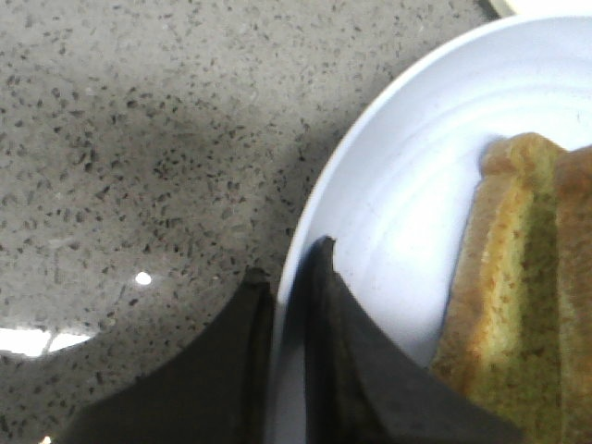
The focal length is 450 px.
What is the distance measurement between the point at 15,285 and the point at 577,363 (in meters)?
0.146

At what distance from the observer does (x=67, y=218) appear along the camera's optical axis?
122mm

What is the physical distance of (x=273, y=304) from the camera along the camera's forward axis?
110mm

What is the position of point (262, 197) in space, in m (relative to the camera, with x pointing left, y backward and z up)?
(0.010, -0.134, 0.001)

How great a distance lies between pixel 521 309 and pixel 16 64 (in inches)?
6.18

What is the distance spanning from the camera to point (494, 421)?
2.47 inches

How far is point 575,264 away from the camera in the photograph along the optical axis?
0.409 ft

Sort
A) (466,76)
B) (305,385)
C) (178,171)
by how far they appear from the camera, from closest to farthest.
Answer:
(305,385), (178,171), (466,76)

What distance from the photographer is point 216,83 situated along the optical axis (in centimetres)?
13.6

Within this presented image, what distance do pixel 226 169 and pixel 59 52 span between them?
0.183 ft

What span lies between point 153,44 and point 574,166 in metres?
0.129

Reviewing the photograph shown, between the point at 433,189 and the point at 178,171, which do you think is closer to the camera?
the point at 178,171

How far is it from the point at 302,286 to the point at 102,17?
95mm

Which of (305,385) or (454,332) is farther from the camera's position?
(454,332)

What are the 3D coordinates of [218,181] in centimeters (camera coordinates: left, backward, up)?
(2.3, -13.2, 0.6)

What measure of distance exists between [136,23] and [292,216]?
0.237 ft

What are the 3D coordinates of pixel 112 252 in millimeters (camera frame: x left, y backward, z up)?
(50, -124, -14)

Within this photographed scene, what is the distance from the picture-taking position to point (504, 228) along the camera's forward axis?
0.139m

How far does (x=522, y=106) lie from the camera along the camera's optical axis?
0.166 metres

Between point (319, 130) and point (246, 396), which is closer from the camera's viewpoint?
point (246, 396)

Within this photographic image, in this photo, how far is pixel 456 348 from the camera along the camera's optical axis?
13.6 centimetres

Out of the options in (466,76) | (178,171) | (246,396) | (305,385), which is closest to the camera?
(246,396)

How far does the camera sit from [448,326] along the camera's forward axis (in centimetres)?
14.6
